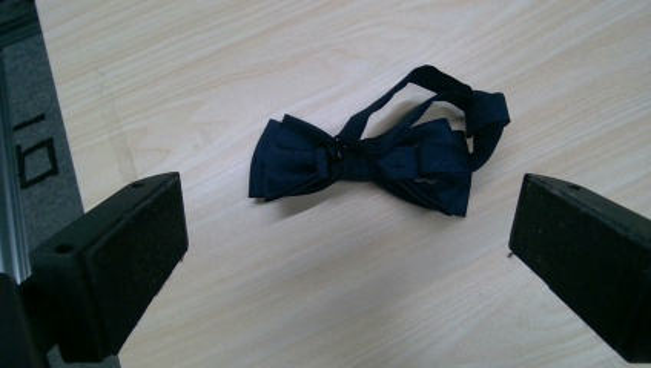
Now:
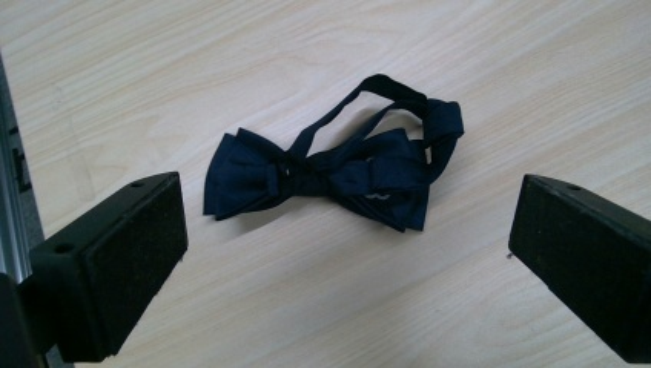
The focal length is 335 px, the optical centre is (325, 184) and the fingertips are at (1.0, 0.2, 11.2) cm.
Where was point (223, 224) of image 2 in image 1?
[267, 207]
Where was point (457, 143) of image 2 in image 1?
[503, 131]
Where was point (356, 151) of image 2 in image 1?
[404, 137]
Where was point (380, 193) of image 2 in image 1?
[427, 178]
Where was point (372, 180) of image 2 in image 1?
[420, 165]
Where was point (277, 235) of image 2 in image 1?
[321, 218]
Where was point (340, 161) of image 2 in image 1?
[388, 147]
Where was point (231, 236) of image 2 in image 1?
[275, 219]
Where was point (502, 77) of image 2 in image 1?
[539, 74]
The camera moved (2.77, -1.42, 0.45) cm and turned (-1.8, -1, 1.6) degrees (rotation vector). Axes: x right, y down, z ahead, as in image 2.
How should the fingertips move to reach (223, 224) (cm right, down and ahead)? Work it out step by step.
Match in image 1: (267, 207)
Lens distortion: small
Corrected for the turn = (267, 207) rotated by (1.8, 1, -1.6) degrees = (274, 198)
Shift in x = 274 − 223 = 51 px
Pixels from centre = 274 − 325 = -51 px
Depth = (focal length × move right − pixels from centre × move ahead) ÷ shift = (335 × 2.77 − (-51) × 0.45) ÷ 51 = (927.95 − (-22.95)) ÷ 51 = 950.9 ÷ 51 = 18.6 cm
Right of the camera = (x − centre x) × depth ÷ focal length = (223 − 325) × 18.6 ÷ 335 = -5.7 cm
Down from the camera = (y − centre y) × depth ÷ focal length = (224 − 184) × 18.6 ÷ 335 = 2.2 cm
From the fingertips = (right, down, depth) − fingertips = (-5.7, 2.2, 18.6) − (1.0, 0.2, 11.2) = (-6.7, 2.0, 7.4) cm
Between the fingers? no
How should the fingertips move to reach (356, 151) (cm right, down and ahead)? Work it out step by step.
Match in image 1: (404, 137)
Lens distortion: small
Corrected for the turn = (404, 137) rotated by (1.8, 1, -1.6) degrees = (409, 124)
Shift in x = 409 − 356 = 53 px
Pixels from centre = 409 − 325 = 84 px
Depth = (focal length × move right − pixels from centre × move ahead) ÷ shift = (335 × 2.77 − 84 × 0.45) ÷ 53 = (927.95 − 37.8) ÷ 53 = 890.15 ÷ 53 = 16.8 cm
Right of the camera = (x − centre x) × depth ÷ focal length = (356 − 325) × 16.8 ÷ 335 = 1.6 cm
Down from the camera = (y − centre y) × depth ÷ focal length = (151 − 184) × 16.8 ÷ 335 = -1.7 cm
From the fingertips = (right, down, depth) − fingertips = (1.6, -1.7, 16.8) − (1.0, 0.2, 11.2) = (0.6, -1.9, 5.6) cm
Between the fingers? no
